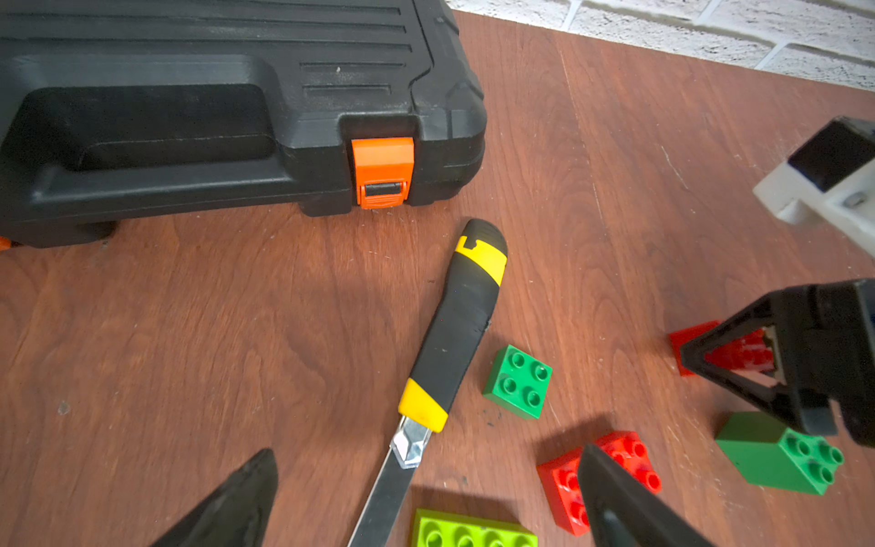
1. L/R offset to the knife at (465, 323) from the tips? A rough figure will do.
right: 2 cm
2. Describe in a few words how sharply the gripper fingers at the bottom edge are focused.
Blurry and out of focus.
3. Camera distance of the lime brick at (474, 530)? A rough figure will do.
around 16 cm
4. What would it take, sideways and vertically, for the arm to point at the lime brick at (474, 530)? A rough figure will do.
right: 2 cm; down: 9 cm
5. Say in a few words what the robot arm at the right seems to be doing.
Grasping a red toy brick.
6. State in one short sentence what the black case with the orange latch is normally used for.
It is normally used for storing and carrying tools or equipment.
